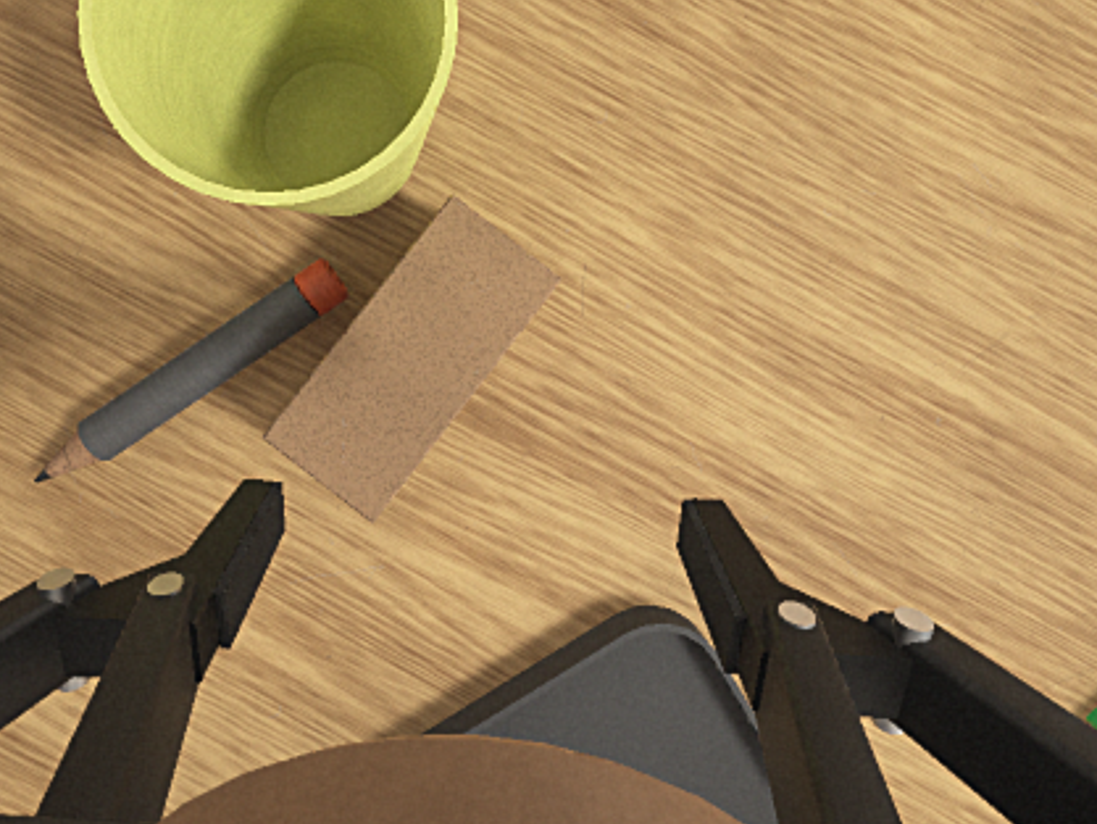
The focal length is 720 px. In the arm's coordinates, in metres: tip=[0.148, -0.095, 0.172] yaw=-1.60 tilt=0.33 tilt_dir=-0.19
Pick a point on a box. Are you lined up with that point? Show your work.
Box: at (411, 359)
Going straight down, the gripper lands at: (461, 407)
Error right in the picture ~ -0.019 m
Error up in the picture ~ 0.021 m
Picture right, in the arm's axes = (cos(yaw), sin(yaw)) = (cos(-1.60), sin(-1.60)) = (-0.029, -1.000)
Picture up, in the arm's axes = (-sin(yaw), cos(yaw)) = (1.000, -0.029)
Move = error right * picture right + error up * picture up = -0.019 * (-0.029, -1.000) + 0.021 * (1.000, -0.029) = (0.022, 0.018) m
Goal = tip + move = (0.148, -0.095) + (0.022, 0.018) = (0.170, -0.077) m
Distance to move = sqrt(0.022**2 + 0.018**2) = 0.028 m
Lined up (within 0.02 m)? 0.028 >= 0.02, so no
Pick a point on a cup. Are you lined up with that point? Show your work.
Cup: at (272, 22)
Going straight down, the gripper lands at: (461, 407)
Error right in the picture ~ -0.070 m
Error up in the picture ~ 0.132 m
Picture right, in the arm's axes = (cos(yaw), sin(yaw)) = (cos(-1.60), sin(-1.60)) = (-0.029, -1.000)
Picture up, in the arm's axes = (-sin(yaw), cos(yaw)) = (1.000, -0.029)
Move = error right * picture right + error up * picture up = -0.070 * (-0.029, -1.000) + 0.132 * (1.000, -0.029) = (0.134, 0.066) m
Goal = tip + move = (0.148, -0.095) + (0.134, 0.066) = (0.282, -0.029) m
Distance to move = sqrt(0.134**2 + 0.066**2) = 0.149 m
Lined up (within 0.02 m)? 0.149 >= 0.02, so no
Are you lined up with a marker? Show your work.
Marker: at (201, 369)
Going straight down, the gripper lands at: (461, 407)
Error right in the picture ~ -0.096 m
Error up in the picture ~ 0.013 m
Picture right, in the arm's axes = (cos(yaw), sin(yaw)) = (cos(-1.60), sin(-1.60)) = (-0.029, -1.000)
Picture up, in the arm's axes = (-sin(yaw), cos(yaw)) = (1.000, -0.029)
Move = error right * picture right + error up * picture up = -0.096 * (-0.029, -1.000) + 0.013 * (1.000, -0.029) = (0.016, 0.096) m
Goal = tip + move = (0.148, -0.095) + (0.016, 0.096) = (0.164, 0.001) m
Distance to move = sqrt(0.016**2 + 0.096**2) = 0.097 m
Lined up (within 0.02 m)? 0.097 >= 0.02, so no
